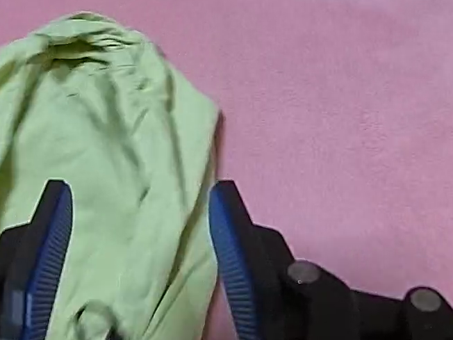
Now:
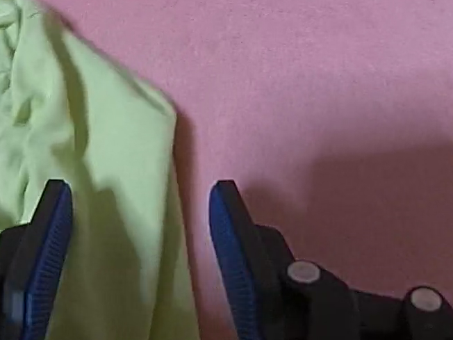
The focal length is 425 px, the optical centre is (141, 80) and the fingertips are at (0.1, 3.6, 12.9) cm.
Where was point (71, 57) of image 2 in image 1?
[168, 66]
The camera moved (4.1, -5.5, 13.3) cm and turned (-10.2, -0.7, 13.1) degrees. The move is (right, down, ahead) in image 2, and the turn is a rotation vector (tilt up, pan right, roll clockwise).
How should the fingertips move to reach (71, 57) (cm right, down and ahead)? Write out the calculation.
Match in image 1: (168, 66)
Lens distortion: small
Without the rotation = (168, 66) rotated by (10.2, 0.7, -13.1) degrees = (161, -17)
Shift in x = 161 - 71 = 90 px
Pixels from centre = 161 - 141 = 20 px
Depth = (focal length * move right - pixels from centre * move ahead) / shift = (425 * 4.1 - 20 * 13.3) / 90 = (1742.5 - 266) / 90 = 1476.5 / 90 = 16.4 cm
Right of the camera = (x - centre x) * depth / focal length = (71 - 141) * 16.4 / 425 = -2.7 cm
Down from the camera = (y - centre y) * depth / focal length = (57 - 80) * 16.4 / 425 = -0.9 cm
Offset = (right, down, depth) - fingertips = (-2.7, -0.9, 16.4) - (0.1, 3.6, 12.9) = (-2.8, -4.5, 3.5) cm
Would the fingertips close on that exact spot? no
